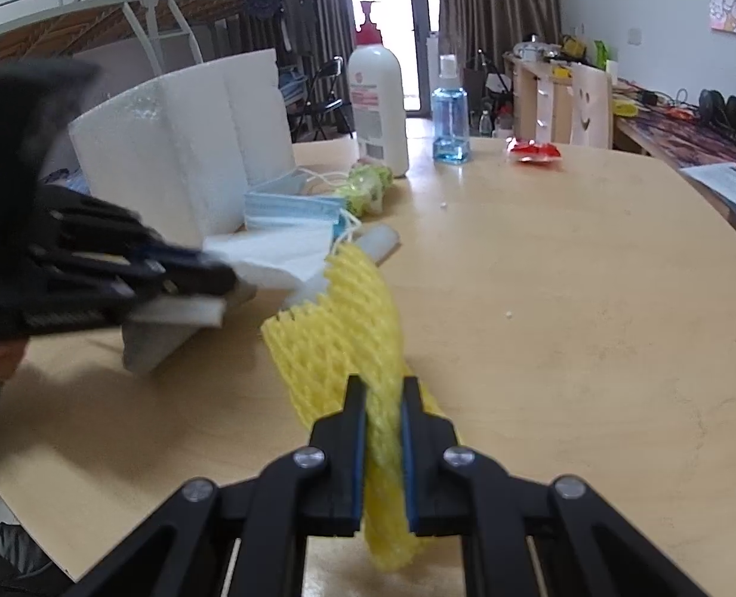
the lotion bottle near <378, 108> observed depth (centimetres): 32
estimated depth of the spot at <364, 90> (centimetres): 32
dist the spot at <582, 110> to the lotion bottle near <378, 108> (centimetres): 78
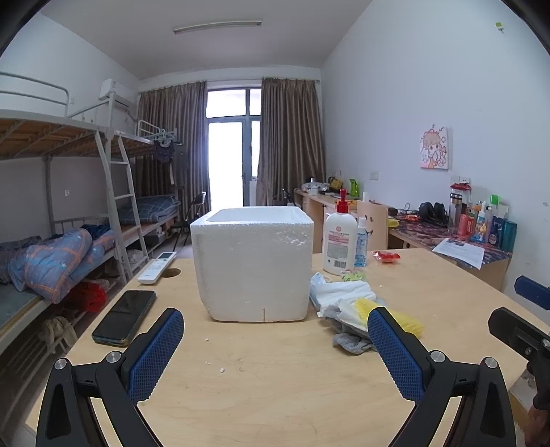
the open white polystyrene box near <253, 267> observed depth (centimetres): 30
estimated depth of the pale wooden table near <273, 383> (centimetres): 21
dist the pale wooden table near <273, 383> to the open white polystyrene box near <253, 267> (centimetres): 16
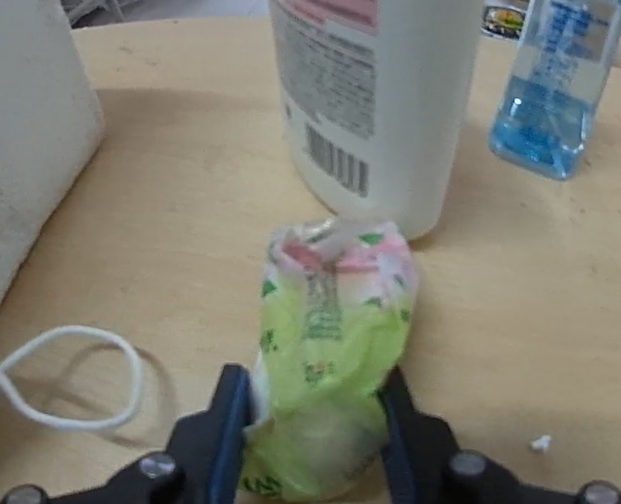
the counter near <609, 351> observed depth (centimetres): 13
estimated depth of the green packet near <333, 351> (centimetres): 10
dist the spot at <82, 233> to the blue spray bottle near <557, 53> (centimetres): 19
